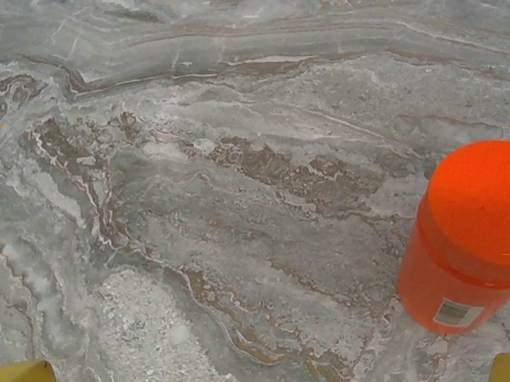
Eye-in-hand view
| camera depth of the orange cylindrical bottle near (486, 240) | 14.5cm. |
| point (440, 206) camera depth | 15.4cm. |
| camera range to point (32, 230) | 31.9cm. |
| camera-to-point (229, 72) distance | 35.9cm. |
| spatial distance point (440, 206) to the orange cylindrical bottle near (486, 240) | 1.9cm. |
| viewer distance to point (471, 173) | 15.7cm. |
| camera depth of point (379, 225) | 27.0cm. |
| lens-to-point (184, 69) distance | 37.0cm. |
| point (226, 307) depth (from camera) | 26.3cm. |
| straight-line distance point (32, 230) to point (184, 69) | 17.3cm. |
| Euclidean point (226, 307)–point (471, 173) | 16.2cm. |
